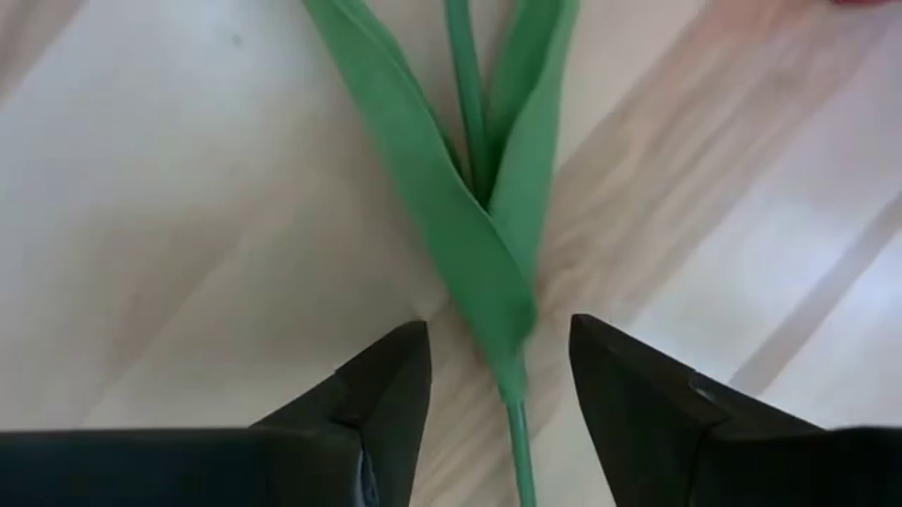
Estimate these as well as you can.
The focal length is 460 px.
1. What tool-frame translation puts the tip on the stalk near (515,421)? Answer in centimeters. Roughly is fine. Answer in a sentence.
Seen from the gripper's frame, the fingertips reach the stalk near (515,421) by moving 1 centimetre right, 3 centimetres down and 0 centimetres forward.
2. Is the gripper lined up with the leaves near (479,241) to within 3.5 centimetres?
Yes
